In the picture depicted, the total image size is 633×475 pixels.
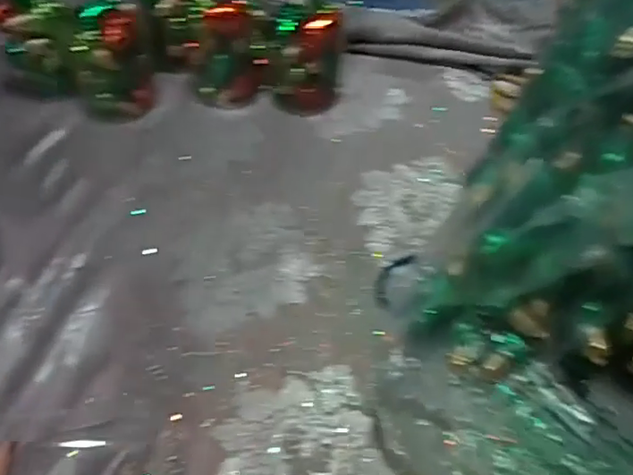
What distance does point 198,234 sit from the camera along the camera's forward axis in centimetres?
76.2

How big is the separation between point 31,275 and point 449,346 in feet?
1.699

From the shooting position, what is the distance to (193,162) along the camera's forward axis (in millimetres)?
817

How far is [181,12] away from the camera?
836 mm

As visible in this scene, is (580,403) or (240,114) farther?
(240,114)

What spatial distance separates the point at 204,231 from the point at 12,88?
0.446m

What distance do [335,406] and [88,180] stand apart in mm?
466

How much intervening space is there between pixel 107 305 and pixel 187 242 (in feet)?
0.448

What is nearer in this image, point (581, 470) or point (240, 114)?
point (581, 470)

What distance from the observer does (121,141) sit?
817 millimetres

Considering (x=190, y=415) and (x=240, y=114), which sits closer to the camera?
(x=190, y=415)

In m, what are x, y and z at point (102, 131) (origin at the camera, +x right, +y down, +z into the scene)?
(-0.324, -0.161, 0.820)

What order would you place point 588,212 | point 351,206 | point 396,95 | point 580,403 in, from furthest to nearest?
point 396,95, point 351,206, point 580,403, point 588,212

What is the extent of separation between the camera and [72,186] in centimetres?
75.8

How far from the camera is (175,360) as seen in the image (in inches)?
24.77

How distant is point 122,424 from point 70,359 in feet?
0.339

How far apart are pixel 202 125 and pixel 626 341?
0.629m

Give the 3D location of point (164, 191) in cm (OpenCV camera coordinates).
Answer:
(-22.0, -6.6, 78.3)

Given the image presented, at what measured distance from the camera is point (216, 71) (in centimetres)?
83.1

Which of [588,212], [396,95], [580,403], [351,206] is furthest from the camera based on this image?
[396,95]

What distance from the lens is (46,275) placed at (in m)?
0.695

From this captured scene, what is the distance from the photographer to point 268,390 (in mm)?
617

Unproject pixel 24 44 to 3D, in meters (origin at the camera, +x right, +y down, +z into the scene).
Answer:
(-0.429, -0.283, 0.792)
